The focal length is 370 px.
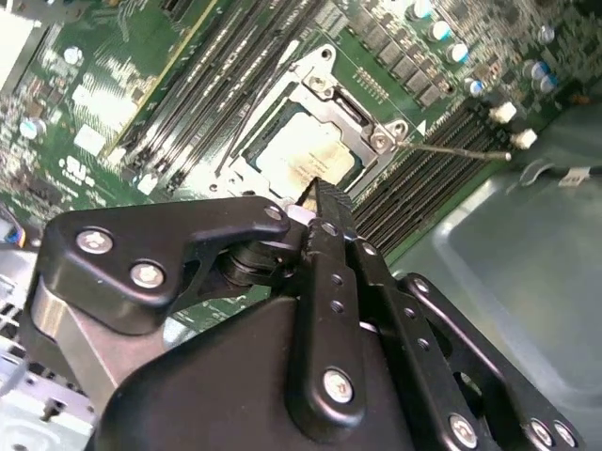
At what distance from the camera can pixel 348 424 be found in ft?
0.198

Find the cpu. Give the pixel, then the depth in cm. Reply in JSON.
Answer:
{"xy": [306, 155], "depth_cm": 20.3}

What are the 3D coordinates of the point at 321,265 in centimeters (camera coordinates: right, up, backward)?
(0.6, -1.1, -9.9)

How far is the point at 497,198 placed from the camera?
0.706ft

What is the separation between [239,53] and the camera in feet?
0.604

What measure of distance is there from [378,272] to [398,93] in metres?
0.119

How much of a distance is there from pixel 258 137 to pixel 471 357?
0.147 meters

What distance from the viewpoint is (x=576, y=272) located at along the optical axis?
0.152 m

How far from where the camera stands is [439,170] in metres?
0.218

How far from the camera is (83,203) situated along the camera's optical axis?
21.7 cm

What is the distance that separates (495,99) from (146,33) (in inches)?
6.90

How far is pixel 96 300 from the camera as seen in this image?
0.067m

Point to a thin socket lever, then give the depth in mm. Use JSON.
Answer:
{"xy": [451, 149], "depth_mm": 209}

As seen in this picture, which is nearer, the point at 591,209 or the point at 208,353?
the point at 208,353

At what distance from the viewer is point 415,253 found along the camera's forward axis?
23.6cm

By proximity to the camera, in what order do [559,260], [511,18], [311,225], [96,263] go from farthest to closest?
[511,18], [559,260], [311,225], [96,263]

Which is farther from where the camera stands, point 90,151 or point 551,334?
point 90,151

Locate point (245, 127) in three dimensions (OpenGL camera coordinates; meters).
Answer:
(-0.029, 0.051, -0.200)

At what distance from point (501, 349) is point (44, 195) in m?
0.248
